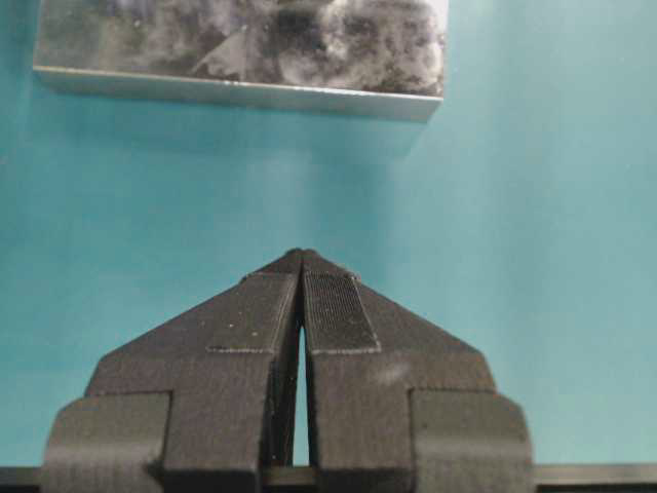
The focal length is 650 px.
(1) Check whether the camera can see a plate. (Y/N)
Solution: Y
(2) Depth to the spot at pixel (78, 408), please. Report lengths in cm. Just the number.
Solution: 7.4
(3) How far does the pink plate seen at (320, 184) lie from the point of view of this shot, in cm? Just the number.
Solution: no pink plate visible
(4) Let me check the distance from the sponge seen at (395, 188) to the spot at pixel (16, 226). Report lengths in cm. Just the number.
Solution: not visible
